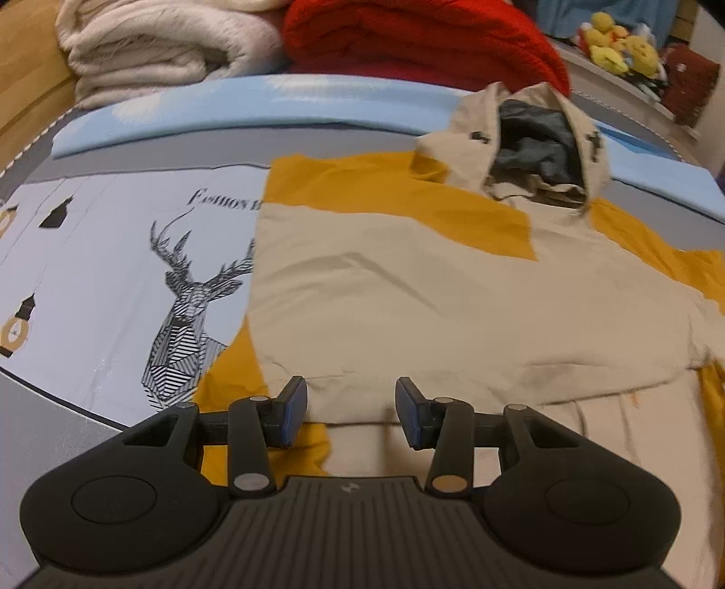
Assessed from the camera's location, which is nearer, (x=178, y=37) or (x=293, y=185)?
(x=293, y=185)

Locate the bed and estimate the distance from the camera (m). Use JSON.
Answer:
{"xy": [113, 253], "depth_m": 0.305}

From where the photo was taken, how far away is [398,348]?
0.247 meters

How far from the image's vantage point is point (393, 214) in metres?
0.317

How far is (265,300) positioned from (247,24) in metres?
0.551

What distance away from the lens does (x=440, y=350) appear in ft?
0.814

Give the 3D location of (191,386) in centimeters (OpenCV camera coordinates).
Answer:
(-12.4, 6.5, 23.3)

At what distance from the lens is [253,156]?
1.367ft

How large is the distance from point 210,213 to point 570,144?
1.499 ft

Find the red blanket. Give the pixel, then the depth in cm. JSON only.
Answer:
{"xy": [421, 41], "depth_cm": 45.3}

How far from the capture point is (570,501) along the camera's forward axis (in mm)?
47

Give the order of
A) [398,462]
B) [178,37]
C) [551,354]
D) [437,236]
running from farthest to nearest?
[178,37] → [437,236] → [551,354] → [398,462]

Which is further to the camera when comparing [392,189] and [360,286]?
[392,189]

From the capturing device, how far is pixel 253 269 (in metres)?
0.301

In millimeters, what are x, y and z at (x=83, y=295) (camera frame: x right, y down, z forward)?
(-284, -7, 271)

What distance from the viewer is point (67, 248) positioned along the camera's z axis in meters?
0.307

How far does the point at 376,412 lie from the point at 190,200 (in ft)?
1.052

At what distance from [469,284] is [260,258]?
186mm

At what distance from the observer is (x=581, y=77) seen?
77.6 cm
